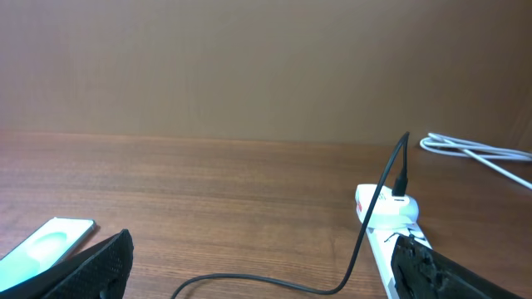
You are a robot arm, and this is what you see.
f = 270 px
The left/right displacement of the phone at x=61, y=233 relative to the tool tip is 0.26 m left.
The approach depth from the fingertips to the phone at x=61, y=233 is about 0.19 m.
